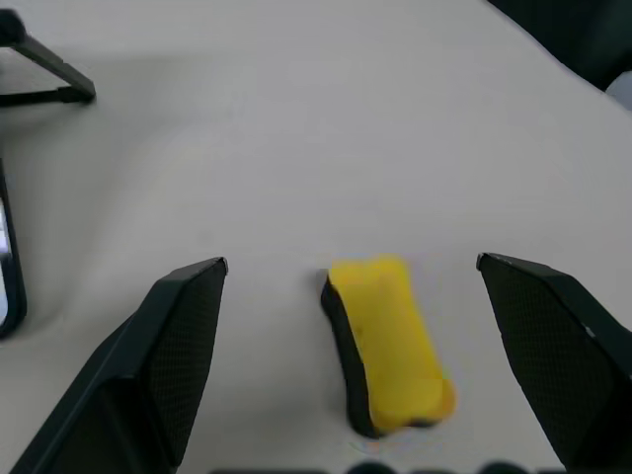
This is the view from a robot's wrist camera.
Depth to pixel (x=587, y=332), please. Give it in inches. 2.5 in.
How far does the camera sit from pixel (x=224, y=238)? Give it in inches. 7.6 in.
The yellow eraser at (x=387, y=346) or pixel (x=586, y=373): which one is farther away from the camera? The yellow eraser at (x=387, y=346).
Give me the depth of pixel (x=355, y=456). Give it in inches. 5.7 in.
